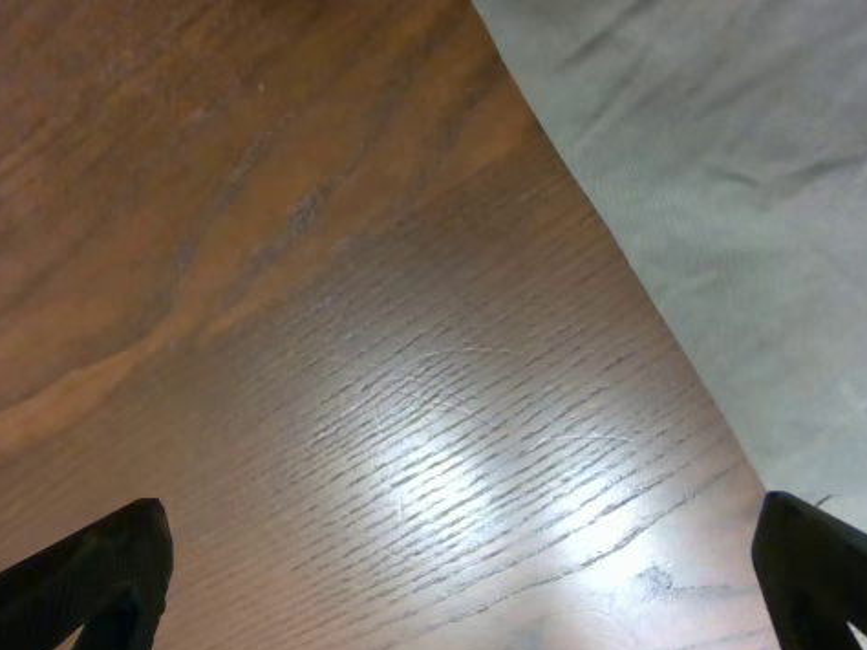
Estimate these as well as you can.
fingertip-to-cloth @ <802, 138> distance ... 17.8 cm
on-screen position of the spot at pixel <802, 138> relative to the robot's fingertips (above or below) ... above
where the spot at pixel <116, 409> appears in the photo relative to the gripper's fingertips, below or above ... above
